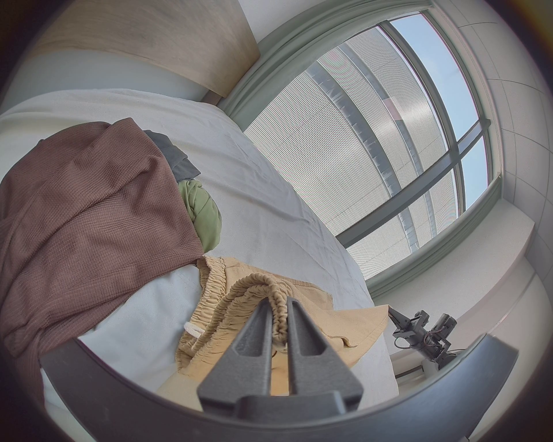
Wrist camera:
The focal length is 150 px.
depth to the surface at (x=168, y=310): 116mm
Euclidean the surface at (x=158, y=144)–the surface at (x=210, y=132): 396mm
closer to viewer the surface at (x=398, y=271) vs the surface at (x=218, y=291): the surface at (x=218, y=291)
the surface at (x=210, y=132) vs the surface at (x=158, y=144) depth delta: 319mm
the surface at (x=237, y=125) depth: 898mm
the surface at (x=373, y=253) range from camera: 1455mm
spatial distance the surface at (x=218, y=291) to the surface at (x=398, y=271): 2075mm
